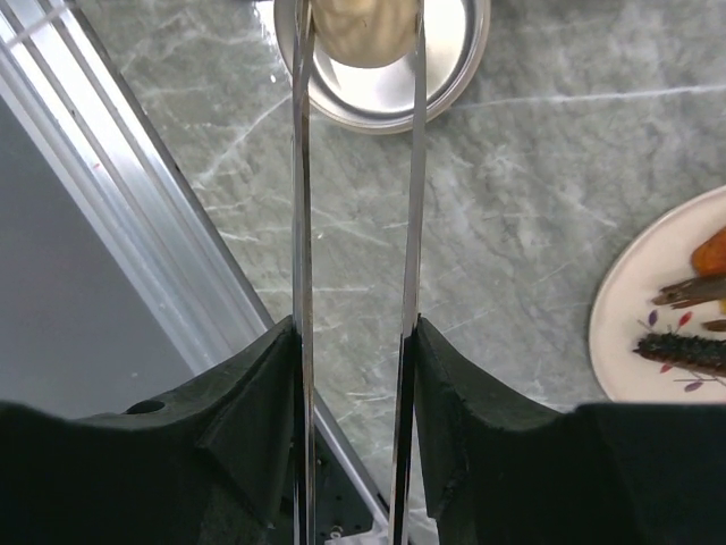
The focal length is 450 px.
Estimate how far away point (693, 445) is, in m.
0.032
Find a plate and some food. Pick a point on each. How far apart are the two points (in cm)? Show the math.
Plate: at (656, 261), depth ≈ 29.7 cm
Food: at (699, 354), depth ≈ 29.3 cm
Gap across the image ≈ 6.7 cm
Depth gap = 29.7 − 29.3 = 0.4 cm
Total distance = √(gap across the image² + depth gap²) = √(6.7² + 0.4²) = 6.7 cm
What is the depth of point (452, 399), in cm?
8.0
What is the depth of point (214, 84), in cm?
30.5
